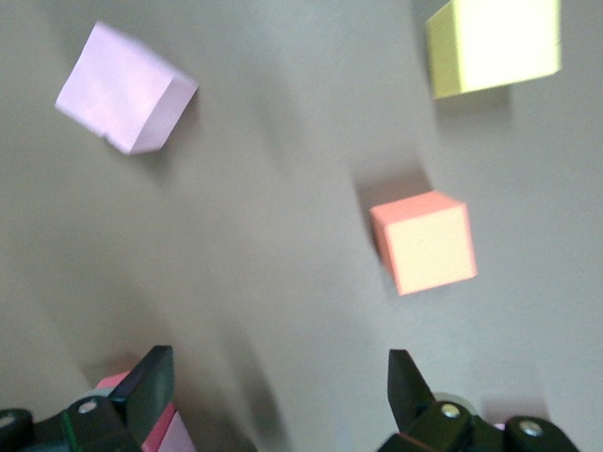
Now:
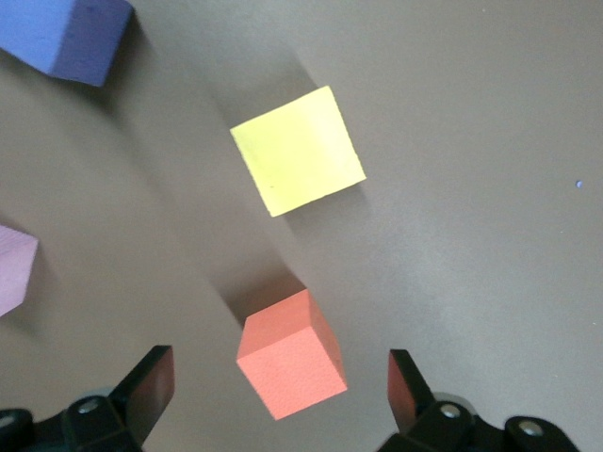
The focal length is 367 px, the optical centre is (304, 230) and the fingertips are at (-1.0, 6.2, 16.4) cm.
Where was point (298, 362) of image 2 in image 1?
[439, 238]
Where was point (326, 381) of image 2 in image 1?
[457, 264]
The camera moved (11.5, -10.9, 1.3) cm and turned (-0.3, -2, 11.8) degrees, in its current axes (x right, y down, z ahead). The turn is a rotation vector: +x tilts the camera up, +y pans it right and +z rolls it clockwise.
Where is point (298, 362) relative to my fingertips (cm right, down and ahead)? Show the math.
In image 1: (439, 238)
Lens distortion: small
With the camera's turn undone = (439, 238) rotated by (0.3, 2, -11.8) degrees = (452, 207)
Disparity in y = 207 - 362 = -155 px
Pixels from centre = 207 - 230 = -23 px
Depth = (focal length * move down - pixels from centre * move ahead) / disparity = (367 * (-10.9) - (-23) * 1.3) / (-155) = (-4000.3 - (-29.9)) / (-155) = -3970.4 / (-155) = 25.6 cm
Right of the camera = (x - centre x) * depth / focal length = (298 - 304) * 25.6 / 367 = -0.4 cm
Down from the camera = (y - centre y) * depth / focal length = (362 - 230) * 25.6 / 367 = 9.2 cm
Offset = (right, down, depth) - fingertips = (-0.4, 9.2, 25.6) - (-1.0, 6.2, 16.4) = (0.6, 3.0, 9.2) cm
Between the fingers? no
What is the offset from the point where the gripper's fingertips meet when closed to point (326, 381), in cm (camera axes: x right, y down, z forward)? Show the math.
In image 1: (457, 264)
Lens distortion: small
With the camera's turn undone = (457, 264) rotated by (0.3, 2, -11.8) degrees = (476, 229)
Disparity in y = 229 - 381 = -152 px
Pixels from centre = 229 - 230 = -1 px
Depth = (focal length * move down - pixels from centre * move ahead) / disparity = (367 * (-10.9) - (-1) * 1.3) / (-152) = (-4000.3 - (-1.3)) / (-152) = -3999 / (-152) = 26.3 cm
Right of the camera: about 1.6 cm
Down from the camera: about 11.0 cm
Offset = (right, down, depth) - fingertips = (1.6, 11.0, 26.3) - (-1.0, 6.2, 16.4) = (2.6, 4.8, 9.9) cm
Between the fingers? no
